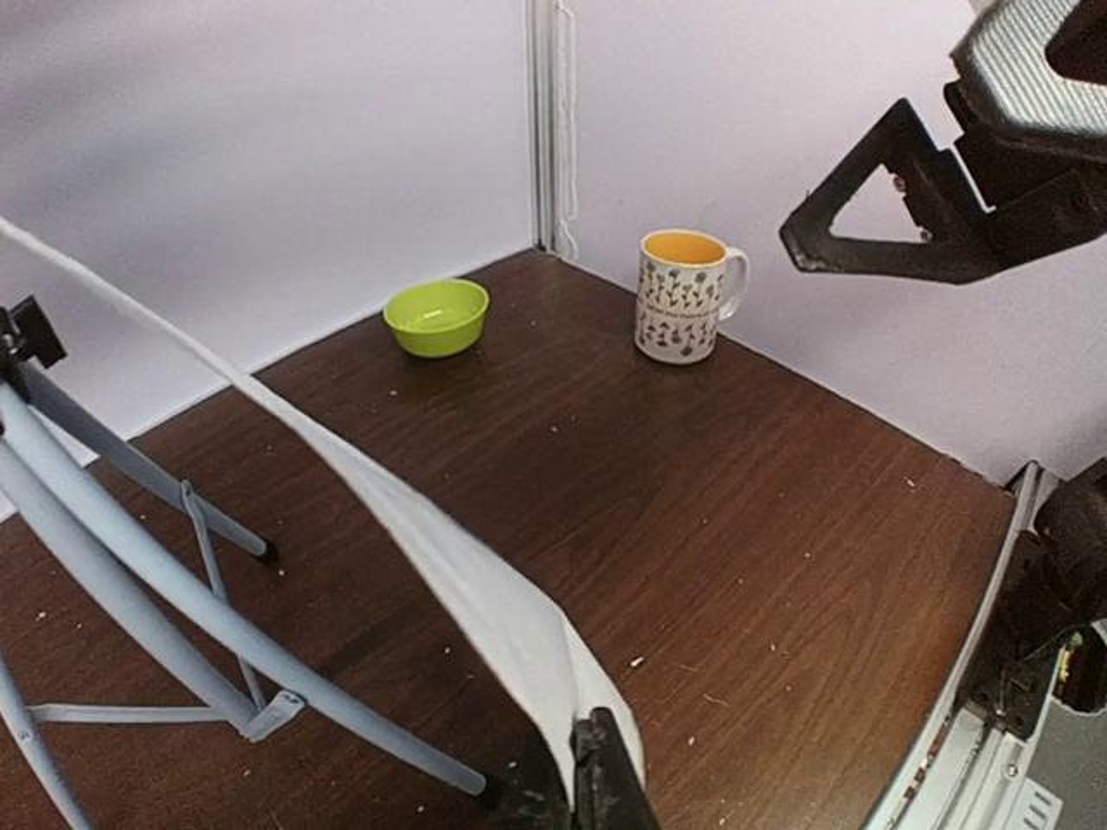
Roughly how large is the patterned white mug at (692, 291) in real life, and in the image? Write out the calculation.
Real size ≈ 13.9 cm
Edges: (686, 363), (697, 232)
Apparent size = sqrt((697 - 686)^2 + (363 - 232)^2) = 131 px
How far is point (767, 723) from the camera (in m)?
0.320
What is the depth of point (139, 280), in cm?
47.9
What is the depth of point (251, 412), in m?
0.551
